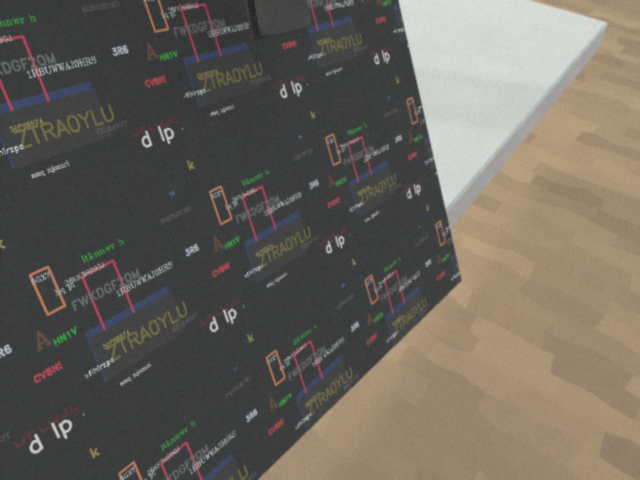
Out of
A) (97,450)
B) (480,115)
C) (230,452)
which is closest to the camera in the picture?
(97,450)

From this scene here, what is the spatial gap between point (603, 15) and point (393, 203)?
2080 millimetres

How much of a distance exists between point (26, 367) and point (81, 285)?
0.02m

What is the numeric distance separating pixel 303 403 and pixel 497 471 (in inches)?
32.34

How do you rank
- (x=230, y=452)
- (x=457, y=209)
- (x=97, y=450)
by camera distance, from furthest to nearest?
1. (x=457, y=209)
2. (x=230, y=452)
3. (x=97, y=450)

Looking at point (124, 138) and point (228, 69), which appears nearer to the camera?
point (124, 138)

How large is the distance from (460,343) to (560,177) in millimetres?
556

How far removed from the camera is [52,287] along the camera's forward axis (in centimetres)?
15.1

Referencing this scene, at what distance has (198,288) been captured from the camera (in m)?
0.18

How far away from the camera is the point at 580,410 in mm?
1007

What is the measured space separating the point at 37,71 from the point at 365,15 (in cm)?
14.0

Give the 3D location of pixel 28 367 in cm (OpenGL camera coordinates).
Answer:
(-7.0, -3.1, -14.7)

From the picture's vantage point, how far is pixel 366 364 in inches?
9.66

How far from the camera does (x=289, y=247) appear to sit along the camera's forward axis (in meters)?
0.21

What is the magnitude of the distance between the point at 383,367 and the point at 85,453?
932mm

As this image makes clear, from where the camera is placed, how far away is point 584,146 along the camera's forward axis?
1.50 meters

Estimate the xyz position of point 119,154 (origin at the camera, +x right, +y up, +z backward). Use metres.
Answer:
(-0.054, 0.023, -0.165)

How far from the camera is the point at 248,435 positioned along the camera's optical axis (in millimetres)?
198

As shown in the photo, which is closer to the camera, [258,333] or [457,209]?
[258,333]

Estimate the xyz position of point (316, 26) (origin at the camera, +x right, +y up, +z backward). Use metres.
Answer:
(-0.001, 0.078, -0.225)

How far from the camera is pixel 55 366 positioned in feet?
0.50

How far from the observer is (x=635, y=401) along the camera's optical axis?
3.345 feet

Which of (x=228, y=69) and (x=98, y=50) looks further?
(x=228, y=69)
